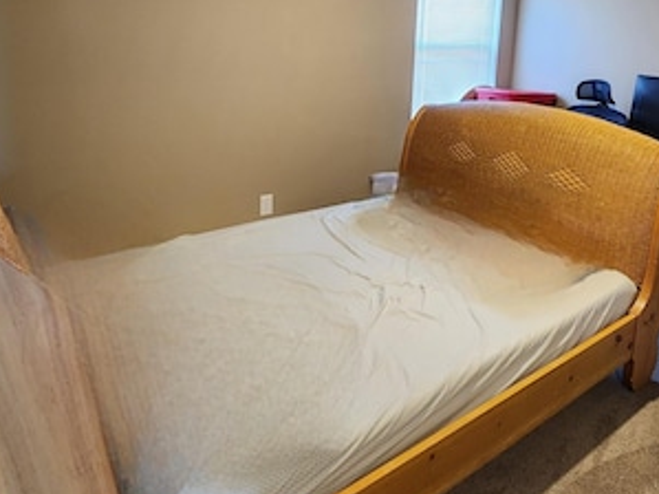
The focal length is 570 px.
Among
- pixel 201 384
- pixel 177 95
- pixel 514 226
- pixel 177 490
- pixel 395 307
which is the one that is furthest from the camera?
pixel 177 95

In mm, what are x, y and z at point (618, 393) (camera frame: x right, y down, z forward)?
(1178, 573, 2331)

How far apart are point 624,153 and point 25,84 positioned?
2490mm

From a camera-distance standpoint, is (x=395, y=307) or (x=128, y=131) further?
(x=128, y=131)

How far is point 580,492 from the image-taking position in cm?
190

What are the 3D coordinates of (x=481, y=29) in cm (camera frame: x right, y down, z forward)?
(117, -167, 405)

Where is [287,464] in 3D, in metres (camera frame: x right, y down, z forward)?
(-0.07, 0.45, 1.37)

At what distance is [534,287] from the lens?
2.04 metres

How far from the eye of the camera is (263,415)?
144cm

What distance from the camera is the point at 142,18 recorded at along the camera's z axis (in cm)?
266

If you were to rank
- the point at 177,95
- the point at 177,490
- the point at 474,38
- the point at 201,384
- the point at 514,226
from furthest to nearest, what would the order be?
the point at 474,38 → the point at 177,95 → the point at 514,226 → the point at 201,384 → the point at 177,490

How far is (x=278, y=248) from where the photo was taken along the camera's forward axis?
230cm

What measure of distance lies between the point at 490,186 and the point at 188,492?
68.2 inches

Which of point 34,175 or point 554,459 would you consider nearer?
point 554,459

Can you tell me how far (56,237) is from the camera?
265 cm

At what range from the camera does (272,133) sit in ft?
10.8

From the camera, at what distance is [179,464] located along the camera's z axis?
132cm

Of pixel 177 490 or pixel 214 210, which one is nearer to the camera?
pixel 177 490

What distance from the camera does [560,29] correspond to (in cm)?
384

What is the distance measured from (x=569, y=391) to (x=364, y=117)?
7.20 ft

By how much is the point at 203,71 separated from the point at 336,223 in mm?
1113

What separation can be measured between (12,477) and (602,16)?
3.97 metres

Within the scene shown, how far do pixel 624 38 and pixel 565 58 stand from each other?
0.48 metres
